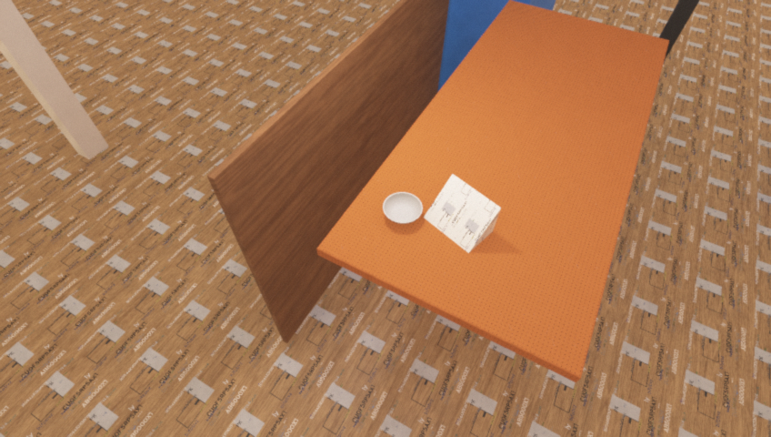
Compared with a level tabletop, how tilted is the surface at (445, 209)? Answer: Roughly 45 degrees
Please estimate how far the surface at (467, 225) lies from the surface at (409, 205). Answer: Roughly 155 mm
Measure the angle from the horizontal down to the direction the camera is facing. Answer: Roughly 52 degrees
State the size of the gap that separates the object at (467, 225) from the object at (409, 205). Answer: Roughly 16 mm
